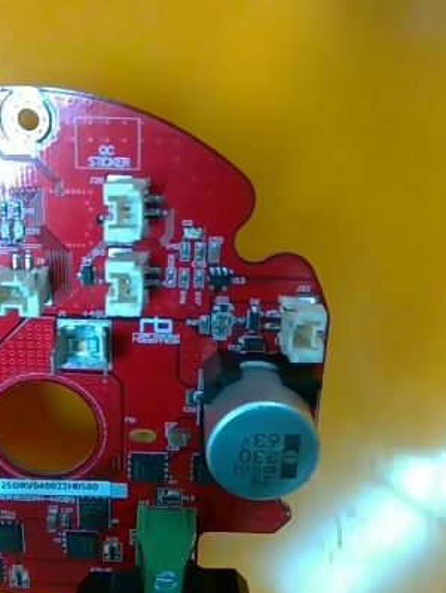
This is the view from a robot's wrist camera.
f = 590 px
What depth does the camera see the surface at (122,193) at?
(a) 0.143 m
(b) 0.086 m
b
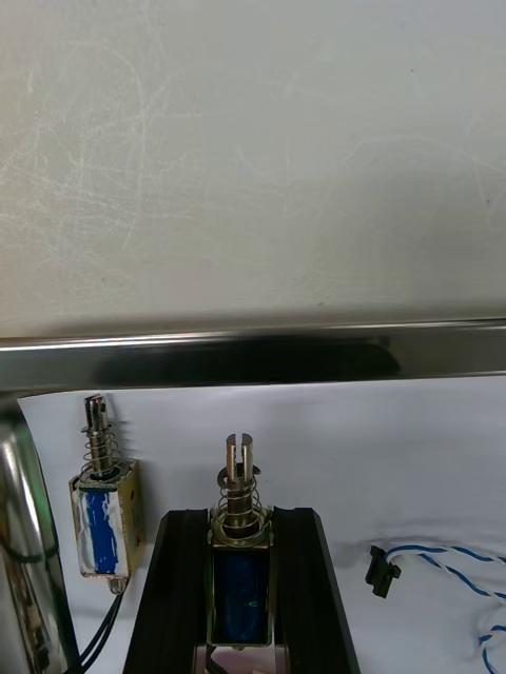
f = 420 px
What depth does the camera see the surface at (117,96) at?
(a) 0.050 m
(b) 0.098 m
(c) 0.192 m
b
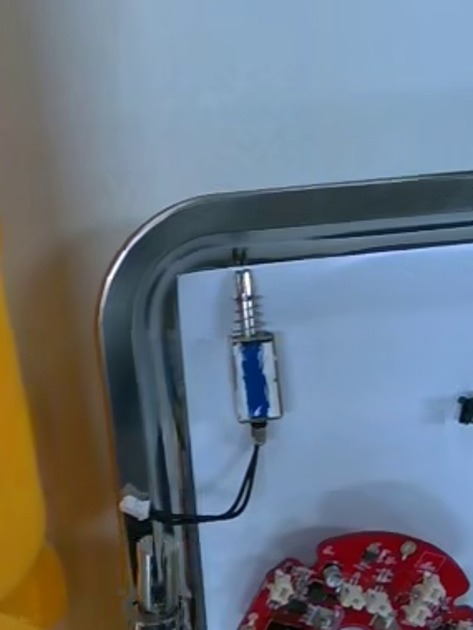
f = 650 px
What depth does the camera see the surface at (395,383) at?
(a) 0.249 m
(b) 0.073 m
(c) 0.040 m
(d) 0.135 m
a
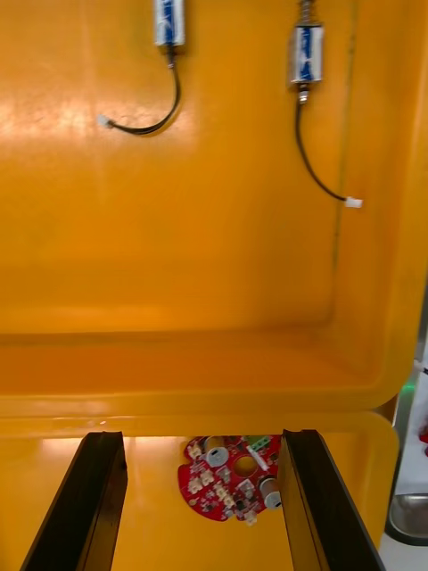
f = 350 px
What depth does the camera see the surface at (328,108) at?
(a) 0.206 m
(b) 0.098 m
a
